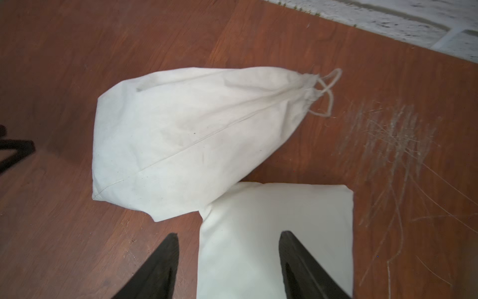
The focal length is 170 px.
The drawstring sits on which side of the fingers, left or right? Tell me briefly.
Right, that's it.
Tell me how much farther the gripper must advance to line up with the bag at (188,127). Give it in centimetres. Tell me briefly.
Approximately 10.9 centimeters.
Approach-axis distance from fingertips to the drawstring, please. Give it in centimetres. Tell me briefly.
23.8 centimeters forward.
Before approaching the bag at (188,127), how far must I move horizontally and vertically to be lined up, in centimetres? Tell me briefly.
Approximately 4.8 centimeters to the left and 2.4 centimeters up.
